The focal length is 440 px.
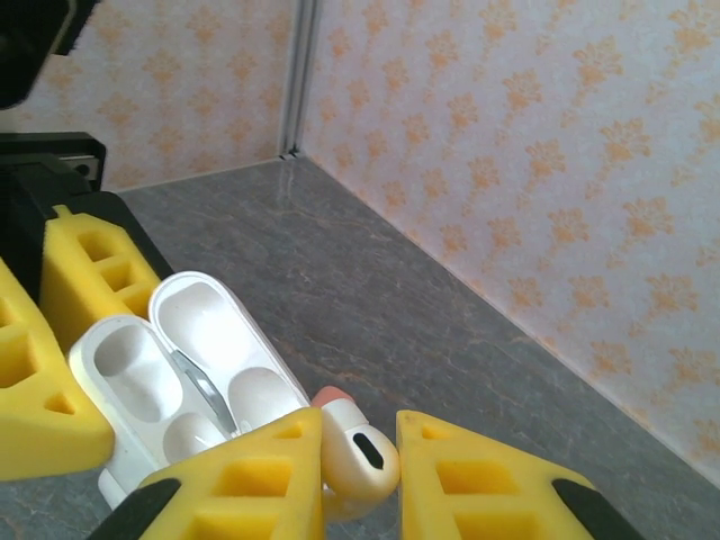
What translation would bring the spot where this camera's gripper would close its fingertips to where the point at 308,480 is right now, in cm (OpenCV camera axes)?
(-0.8, -0.4, -3.0)

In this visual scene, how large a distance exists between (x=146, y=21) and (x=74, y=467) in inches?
28.15

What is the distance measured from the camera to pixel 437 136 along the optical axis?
2.265 feet

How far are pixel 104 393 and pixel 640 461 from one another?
60.7 centimetres

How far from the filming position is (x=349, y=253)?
2.272 feet

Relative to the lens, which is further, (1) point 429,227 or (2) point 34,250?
(1) point 429,227

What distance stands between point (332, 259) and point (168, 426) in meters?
0.566

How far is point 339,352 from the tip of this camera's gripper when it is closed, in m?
0.455

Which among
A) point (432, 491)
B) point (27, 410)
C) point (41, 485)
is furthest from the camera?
point (41, 485)

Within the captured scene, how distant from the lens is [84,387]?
104 millimetres

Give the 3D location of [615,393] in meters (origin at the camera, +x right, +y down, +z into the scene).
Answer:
(0.346, 0.175, 0.600)

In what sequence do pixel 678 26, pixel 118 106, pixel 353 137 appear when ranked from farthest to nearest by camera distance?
pixel 353 137 > pixel 118 106 > pixel 678 26

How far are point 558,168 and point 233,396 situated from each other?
0.558 metres

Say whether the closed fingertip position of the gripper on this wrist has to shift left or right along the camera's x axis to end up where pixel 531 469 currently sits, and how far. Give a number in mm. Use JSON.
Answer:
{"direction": "right", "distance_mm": 25}

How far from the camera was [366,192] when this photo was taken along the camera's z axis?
840 mm

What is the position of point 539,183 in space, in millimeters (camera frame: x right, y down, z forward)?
(237, -112, 594)

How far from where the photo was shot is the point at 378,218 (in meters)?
0.788

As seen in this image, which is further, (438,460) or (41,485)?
(41,485)

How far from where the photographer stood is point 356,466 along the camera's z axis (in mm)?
83

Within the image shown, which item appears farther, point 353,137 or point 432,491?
point 353,137

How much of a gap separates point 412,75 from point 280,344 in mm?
461

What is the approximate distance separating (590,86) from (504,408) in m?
0.398

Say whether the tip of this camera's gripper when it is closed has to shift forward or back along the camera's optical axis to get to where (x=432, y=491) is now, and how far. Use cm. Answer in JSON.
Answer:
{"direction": "back", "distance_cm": 3.2}

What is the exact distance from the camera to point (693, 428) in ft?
1.782

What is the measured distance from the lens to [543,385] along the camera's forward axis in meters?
0.576

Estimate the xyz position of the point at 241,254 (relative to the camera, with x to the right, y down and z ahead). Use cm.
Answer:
(-17.8, -1.7, 63.4)

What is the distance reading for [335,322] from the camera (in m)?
0.578
